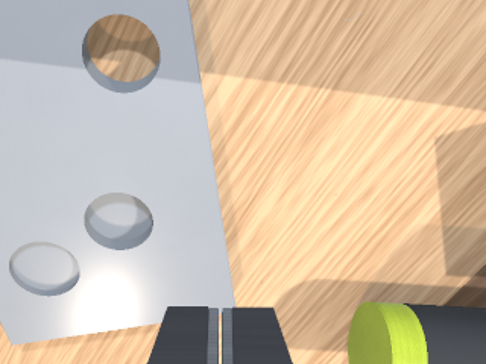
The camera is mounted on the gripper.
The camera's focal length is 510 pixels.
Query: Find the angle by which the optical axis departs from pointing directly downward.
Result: 29 deg
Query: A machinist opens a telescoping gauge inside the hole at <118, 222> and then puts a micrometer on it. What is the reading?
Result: 1.0 inches
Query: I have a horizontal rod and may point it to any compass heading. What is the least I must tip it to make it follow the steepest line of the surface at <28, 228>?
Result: 0 deg
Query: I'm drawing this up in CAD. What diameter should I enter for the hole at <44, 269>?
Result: 1.1 inches
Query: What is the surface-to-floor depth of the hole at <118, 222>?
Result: 0.3 inches
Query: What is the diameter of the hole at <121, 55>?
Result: 1.0 inches
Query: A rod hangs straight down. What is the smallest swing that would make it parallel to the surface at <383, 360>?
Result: 0 deg
